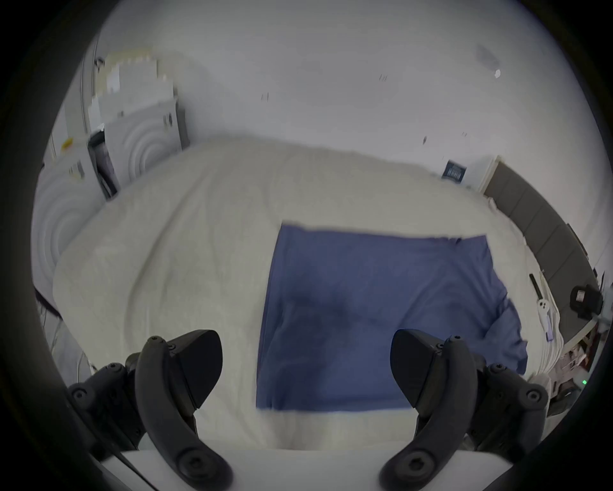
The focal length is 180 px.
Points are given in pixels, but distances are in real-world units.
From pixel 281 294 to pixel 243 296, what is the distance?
0.212 feet

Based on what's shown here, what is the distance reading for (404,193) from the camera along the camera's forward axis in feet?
1.968

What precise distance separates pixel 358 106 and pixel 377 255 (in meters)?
0.910

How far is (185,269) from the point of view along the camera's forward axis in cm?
30.4

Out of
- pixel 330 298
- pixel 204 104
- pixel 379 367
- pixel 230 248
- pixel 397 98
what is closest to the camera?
pixel 379 367

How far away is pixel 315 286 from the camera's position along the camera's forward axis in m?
0.314

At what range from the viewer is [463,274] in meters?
0.352

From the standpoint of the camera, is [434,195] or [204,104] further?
[204,104]

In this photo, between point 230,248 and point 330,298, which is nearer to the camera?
point 330,298

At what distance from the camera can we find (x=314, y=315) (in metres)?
0.277

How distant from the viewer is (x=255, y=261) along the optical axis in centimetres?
33.8

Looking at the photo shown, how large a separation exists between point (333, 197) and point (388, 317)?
1.178 ft

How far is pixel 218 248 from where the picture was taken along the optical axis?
0.349 meters

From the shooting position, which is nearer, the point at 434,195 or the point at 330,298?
the point at 330,298

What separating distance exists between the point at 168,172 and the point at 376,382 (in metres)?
0.936

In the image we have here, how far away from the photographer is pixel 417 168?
89.3cm

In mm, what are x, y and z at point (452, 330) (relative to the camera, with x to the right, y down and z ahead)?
(290, 168, 260)

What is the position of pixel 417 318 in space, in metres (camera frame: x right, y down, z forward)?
(0.205, 0.135, 0.280)

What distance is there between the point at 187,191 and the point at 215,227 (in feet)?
0.740

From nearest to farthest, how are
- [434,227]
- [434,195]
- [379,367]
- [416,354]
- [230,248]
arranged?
[416,354], [379,367], [230,248], [434,227], [434,195]

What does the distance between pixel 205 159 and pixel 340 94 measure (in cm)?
78.4

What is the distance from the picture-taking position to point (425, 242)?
1.372 feet

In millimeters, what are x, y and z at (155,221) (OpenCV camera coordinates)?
(-414, -69, 378)
